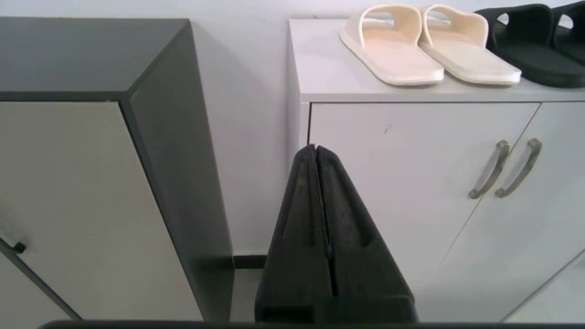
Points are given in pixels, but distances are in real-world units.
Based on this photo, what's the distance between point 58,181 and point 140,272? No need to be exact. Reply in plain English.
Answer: Close to 181 millimetres.
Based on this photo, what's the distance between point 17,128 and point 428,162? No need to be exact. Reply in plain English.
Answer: Close to 394 millimetres.
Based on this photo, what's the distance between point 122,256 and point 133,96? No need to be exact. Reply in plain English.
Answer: Close to 245 millimetres.
